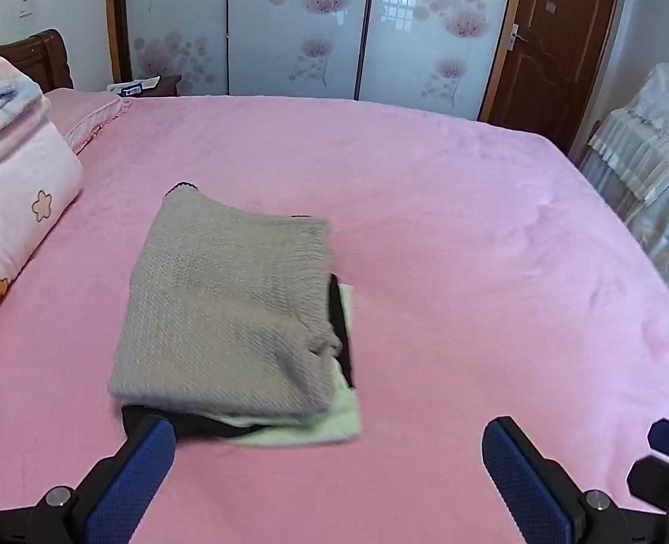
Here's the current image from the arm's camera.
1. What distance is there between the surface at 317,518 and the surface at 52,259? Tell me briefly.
About 67 cm, straight-line.
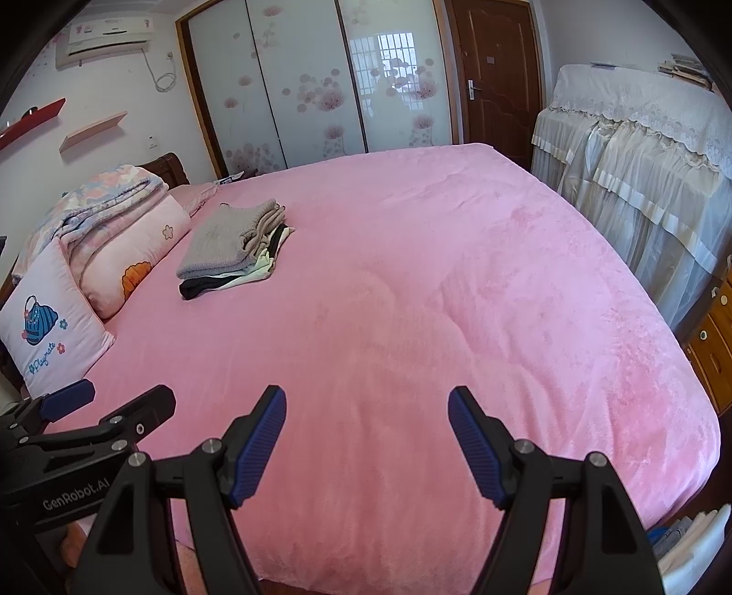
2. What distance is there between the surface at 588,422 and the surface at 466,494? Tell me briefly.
About 20 cm, straight-line.
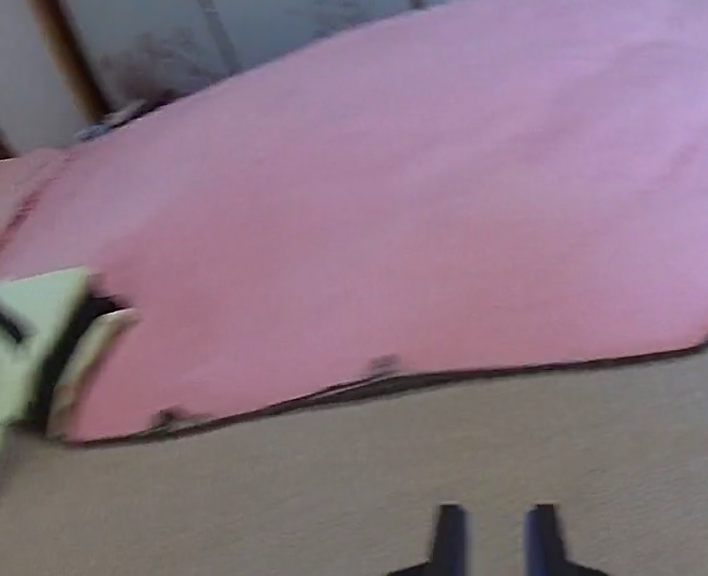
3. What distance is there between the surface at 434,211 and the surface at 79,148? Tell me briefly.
About 154 cm, straight-line.
